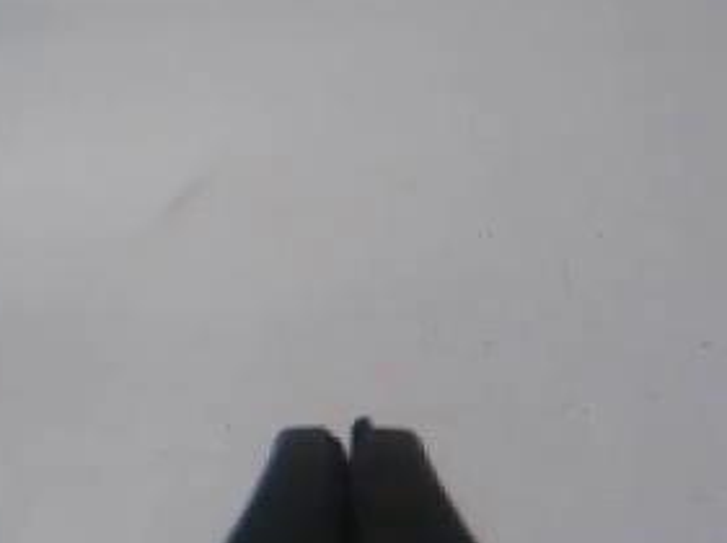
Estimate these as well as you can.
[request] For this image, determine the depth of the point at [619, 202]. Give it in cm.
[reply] Approximately 44.6 centimeters
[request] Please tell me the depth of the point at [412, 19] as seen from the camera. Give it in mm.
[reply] Approximately 568 millimeters
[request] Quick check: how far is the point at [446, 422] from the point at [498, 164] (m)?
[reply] Approximately 0.142 meters
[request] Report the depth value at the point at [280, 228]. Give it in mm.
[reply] Approximately 426 millimeters
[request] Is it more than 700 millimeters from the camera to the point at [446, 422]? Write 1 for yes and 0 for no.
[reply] 0
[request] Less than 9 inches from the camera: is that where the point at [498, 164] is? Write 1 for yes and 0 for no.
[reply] 0
